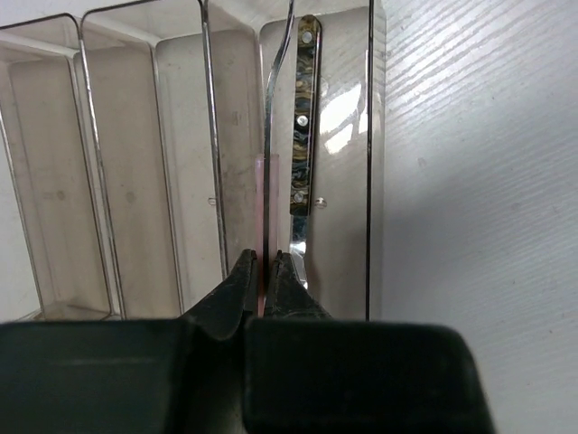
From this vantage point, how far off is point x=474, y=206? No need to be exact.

8in or so.

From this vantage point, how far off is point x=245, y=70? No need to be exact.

8in or so.

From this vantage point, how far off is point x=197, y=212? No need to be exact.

10in or so.

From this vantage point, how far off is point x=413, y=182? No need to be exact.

8in or so.

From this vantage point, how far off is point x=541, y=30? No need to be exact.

7in or so.

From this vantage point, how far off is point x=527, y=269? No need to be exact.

8in or so.

